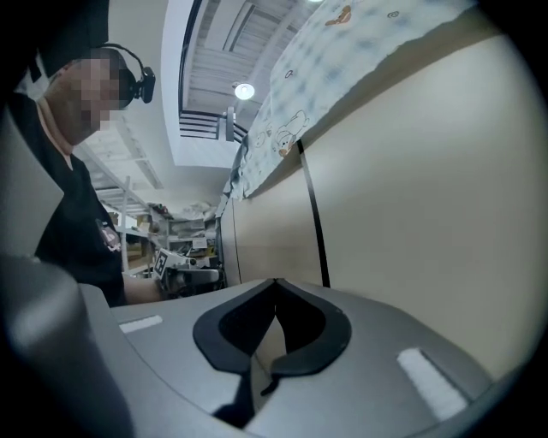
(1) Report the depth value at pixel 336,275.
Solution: about 20.4cm
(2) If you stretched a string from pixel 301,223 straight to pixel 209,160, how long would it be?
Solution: about 220.6cm
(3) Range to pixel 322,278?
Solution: about 23.6cm
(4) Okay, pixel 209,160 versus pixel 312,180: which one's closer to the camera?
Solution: pixel 312,180
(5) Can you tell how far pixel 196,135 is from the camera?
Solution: about 195.4cm
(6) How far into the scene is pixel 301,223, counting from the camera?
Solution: about 29.7cm
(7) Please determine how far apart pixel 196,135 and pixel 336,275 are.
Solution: about 287.3cm
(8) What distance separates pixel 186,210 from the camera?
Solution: about 227.2cm
